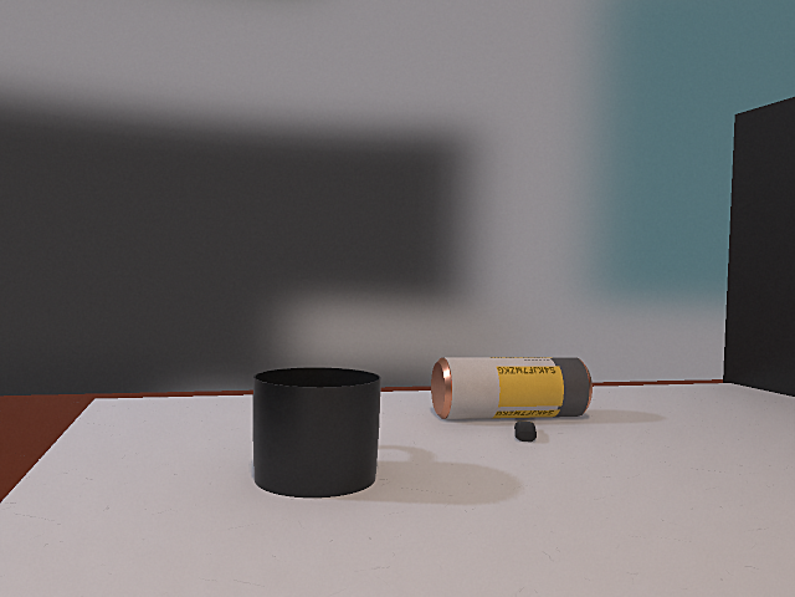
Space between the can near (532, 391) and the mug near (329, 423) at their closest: 11.5 cm
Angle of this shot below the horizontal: 2°
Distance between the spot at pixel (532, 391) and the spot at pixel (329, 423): 24.9 cm
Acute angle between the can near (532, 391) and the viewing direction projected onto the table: 78°
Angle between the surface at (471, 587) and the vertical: 90°
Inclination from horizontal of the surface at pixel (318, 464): 88°
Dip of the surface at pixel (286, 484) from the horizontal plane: 87°
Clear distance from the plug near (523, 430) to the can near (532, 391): 2.1 cm
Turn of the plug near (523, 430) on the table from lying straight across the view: 80°
